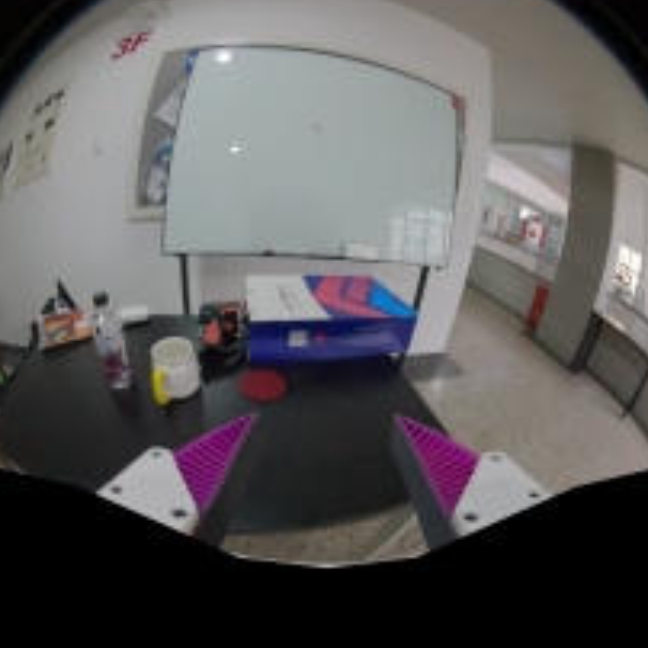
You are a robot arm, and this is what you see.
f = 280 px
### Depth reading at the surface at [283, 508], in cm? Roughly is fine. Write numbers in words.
thirty-one centimetres

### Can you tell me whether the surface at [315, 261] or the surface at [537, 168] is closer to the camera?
the surface at [315, 261]

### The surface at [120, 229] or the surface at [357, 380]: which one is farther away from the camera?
the surface at [120, 229]

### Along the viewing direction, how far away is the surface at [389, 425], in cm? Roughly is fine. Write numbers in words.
forty-eight centimetres

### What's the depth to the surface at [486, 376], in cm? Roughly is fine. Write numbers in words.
two hundred four centimetres

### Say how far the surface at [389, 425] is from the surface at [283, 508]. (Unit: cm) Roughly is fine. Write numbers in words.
twenty-five centimetres

